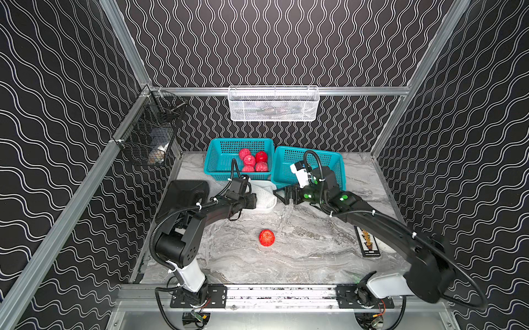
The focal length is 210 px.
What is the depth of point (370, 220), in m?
0.52
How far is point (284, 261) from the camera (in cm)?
84.4
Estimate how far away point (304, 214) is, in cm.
97.7
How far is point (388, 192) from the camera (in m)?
1.11
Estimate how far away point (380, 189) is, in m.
1.07
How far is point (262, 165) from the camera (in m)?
1.07
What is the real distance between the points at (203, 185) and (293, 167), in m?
0.50
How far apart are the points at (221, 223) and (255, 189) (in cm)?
22.3
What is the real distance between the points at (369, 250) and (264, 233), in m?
0.44
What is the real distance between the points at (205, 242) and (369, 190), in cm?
83.9
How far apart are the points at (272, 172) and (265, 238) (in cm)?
31.3
